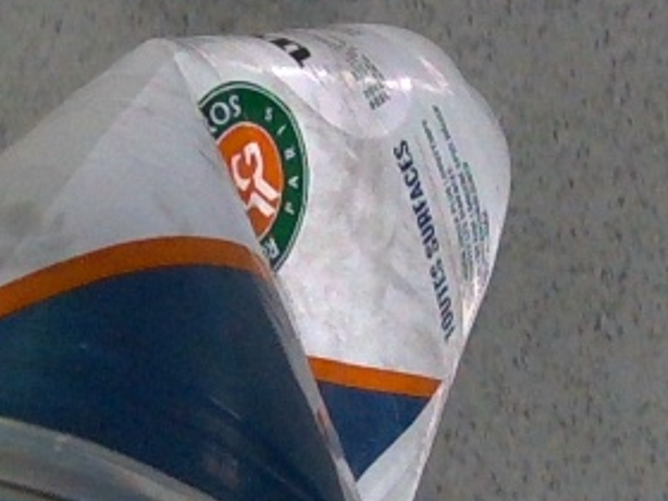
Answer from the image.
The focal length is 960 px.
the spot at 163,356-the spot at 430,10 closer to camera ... the spot at 163,356
